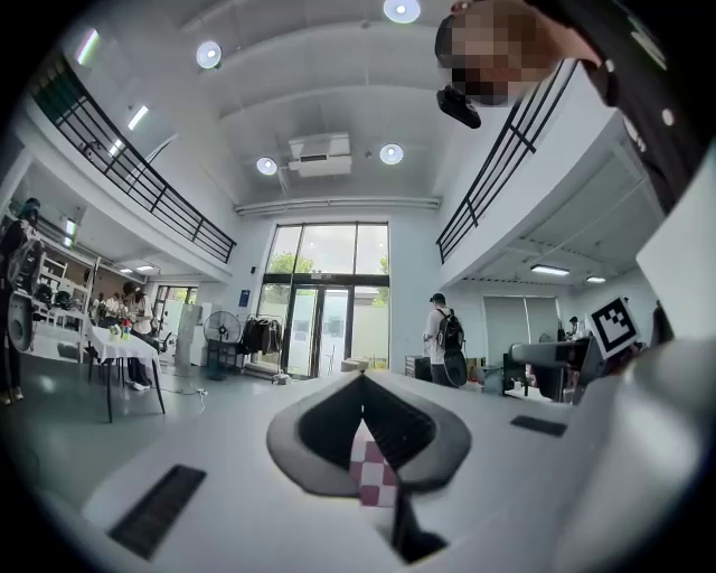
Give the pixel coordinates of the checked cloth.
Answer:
[375,476]

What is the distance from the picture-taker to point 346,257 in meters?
4.494

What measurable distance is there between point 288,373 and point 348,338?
5.791ft

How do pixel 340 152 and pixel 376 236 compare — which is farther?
pixel 376 236

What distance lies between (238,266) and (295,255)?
178.0 centimetres

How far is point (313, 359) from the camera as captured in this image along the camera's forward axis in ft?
12.418

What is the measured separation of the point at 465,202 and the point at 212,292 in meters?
6.892

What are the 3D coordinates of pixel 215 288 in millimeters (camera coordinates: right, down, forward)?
(-4350, 21, 4199)

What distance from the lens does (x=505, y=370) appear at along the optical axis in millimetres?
2861

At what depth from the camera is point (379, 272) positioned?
14.127 feet

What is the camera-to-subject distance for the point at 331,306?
4.134 meters

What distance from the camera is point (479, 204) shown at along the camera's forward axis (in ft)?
7.811

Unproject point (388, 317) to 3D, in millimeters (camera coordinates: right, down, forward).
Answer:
(703, 716, 3968)

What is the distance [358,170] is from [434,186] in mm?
2186

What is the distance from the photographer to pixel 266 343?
3398 mm

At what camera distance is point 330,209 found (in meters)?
4.665
